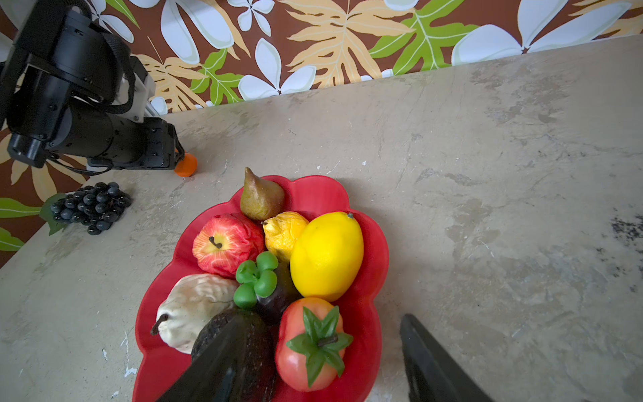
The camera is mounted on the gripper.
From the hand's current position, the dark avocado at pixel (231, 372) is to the left.
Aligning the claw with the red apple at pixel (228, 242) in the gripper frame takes 9.1 cm left and 5.1 cm down.
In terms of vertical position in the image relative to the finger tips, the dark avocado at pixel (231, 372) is further down.
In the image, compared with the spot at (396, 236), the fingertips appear lower.
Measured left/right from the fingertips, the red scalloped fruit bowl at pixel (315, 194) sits 0.3 cm left.
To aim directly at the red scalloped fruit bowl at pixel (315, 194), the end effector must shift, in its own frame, down.
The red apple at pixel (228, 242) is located 16.4 cm from the end effector's fingertips.
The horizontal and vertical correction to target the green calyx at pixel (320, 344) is 0.1 cm right and 6.7 cm down.
